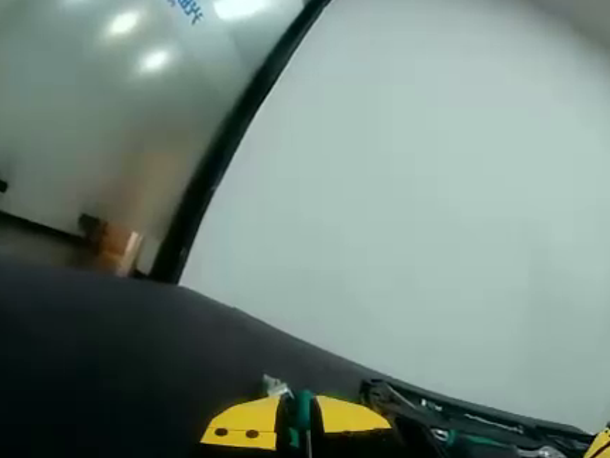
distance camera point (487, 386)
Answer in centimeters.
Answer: Roughly 52.9 cm.
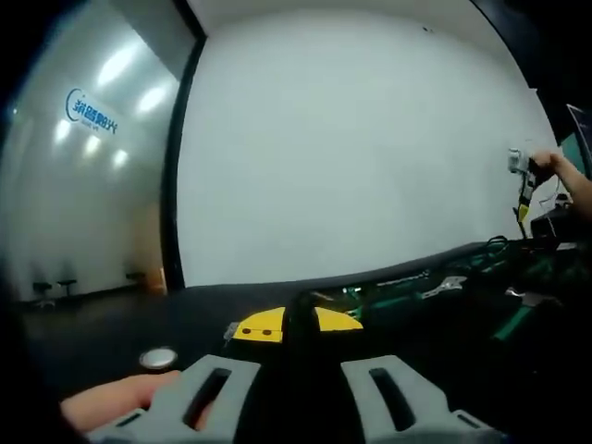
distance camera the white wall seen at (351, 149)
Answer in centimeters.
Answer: Roughly 64.8 cm.
